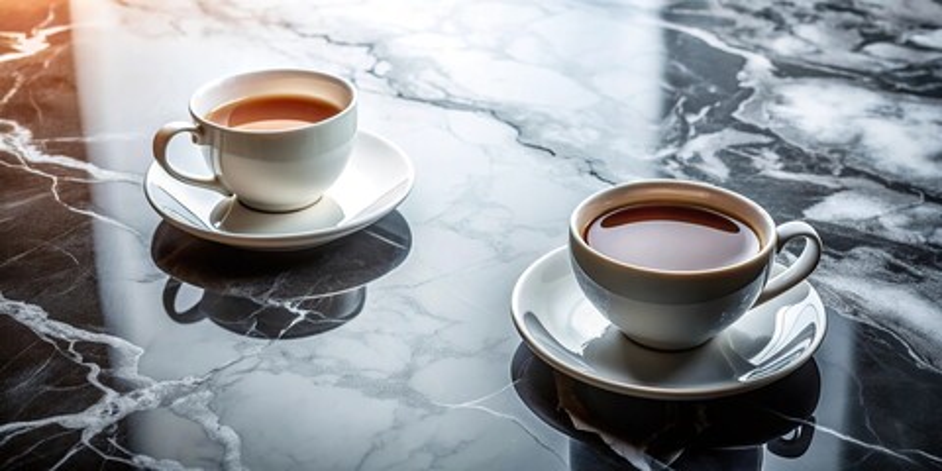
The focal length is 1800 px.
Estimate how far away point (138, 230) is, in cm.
101.1
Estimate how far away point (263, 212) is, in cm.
99.9
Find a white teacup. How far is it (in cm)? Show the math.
Location: (683, 289)
Edge pixels: (574, 269), (817, 261)
Span in pixels = √((817 - 574)² + (269 - 261)²) = 243 px
Actual span ≈ 11.3 cm
Distance = focal length · actual span / span in pixels = 1800 · 11.3 / 243 = 83.7 cm
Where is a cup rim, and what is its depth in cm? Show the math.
Location: (664, 273)
Edge pixels: (570, 220), (776, 236)
Span in pixels = √((776 - 570)² + (236 - 220)²) = 207 px
Actual span ≈ 9.7 cm
Distance = focal length · actual span / span in pixels = 1800 · 9.7 / 207 = 84.3 cm
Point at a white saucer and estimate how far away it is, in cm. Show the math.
Location: (654, 369)
Edge pixels: (517, 326), (811, 354)
Span in pixels = √((811 - 517)² + (354 - 326)²) = 295 px
Actual span ≈ 14.2 cm
Distance = focal length · actual span / span in pixels = 1800 · 14.2 / 295 = 86.6 cm
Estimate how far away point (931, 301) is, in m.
0.926
